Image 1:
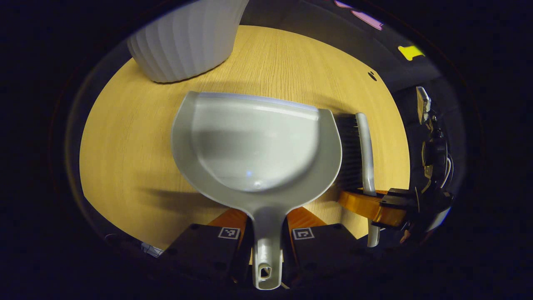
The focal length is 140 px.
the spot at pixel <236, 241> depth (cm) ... 6.1
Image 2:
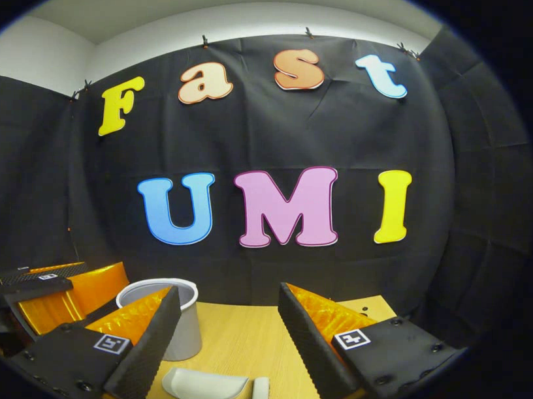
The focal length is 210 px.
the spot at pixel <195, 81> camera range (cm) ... 63.4
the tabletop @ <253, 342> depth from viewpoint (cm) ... 50.7
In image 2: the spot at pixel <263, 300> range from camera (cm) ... 75.5
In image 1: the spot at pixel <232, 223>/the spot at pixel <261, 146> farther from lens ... spot at pixel <261, 146>
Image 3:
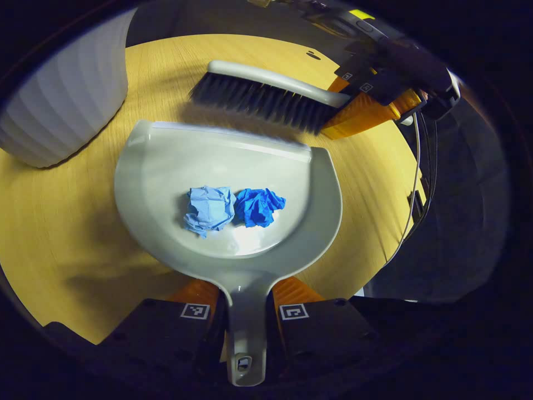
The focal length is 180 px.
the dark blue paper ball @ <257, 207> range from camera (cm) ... 14.1
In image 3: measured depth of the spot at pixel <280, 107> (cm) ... 14.3
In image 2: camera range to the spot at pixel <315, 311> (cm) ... 10.6
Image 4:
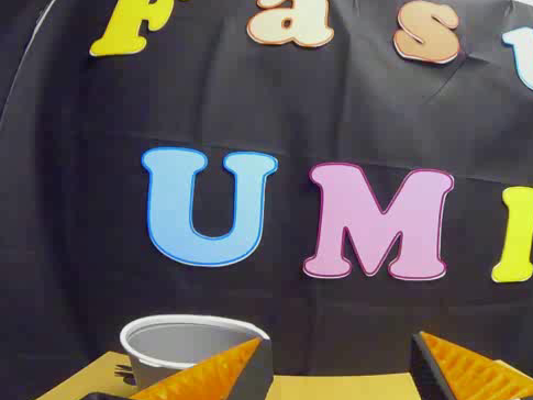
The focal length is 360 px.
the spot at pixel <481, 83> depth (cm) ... 62.1
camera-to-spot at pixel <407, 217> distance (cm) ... 63.8
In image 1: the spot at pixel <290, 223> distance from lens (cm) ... 8.8
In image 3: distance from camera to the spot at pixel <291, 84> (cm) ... 11.3
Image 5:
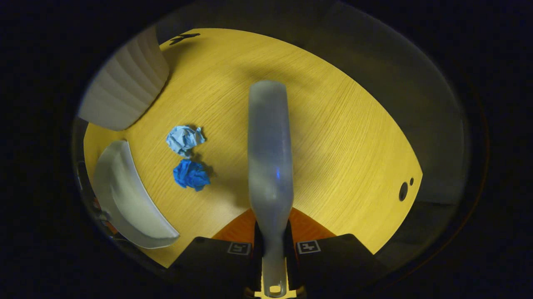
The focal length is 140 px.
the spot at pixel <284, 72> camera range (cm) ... 17.7
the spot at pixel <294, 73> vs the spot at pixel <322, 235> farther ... spot at pixel <294, 73>
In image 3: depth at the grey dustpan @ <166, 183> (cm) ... 13.3
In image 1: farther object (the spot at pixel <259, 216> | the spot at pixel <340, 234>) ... spot at pixel <259, 216>
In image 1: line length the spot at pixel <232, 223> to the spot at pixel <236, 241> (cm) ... 3.0
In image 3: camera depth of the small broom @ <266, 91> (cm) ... 13.0
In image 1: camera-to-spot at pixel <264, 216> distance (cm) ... 10.5
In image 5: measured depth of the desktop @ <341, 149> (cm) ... 17.0
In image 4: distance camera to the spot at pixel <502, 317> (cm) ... 61.4
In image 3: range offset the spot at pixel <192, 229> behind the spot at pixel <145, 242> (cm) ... 3.1
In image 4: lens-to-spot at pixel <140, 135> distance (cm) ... 67.4
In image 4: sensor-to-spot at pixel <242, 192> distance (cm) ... 65.4
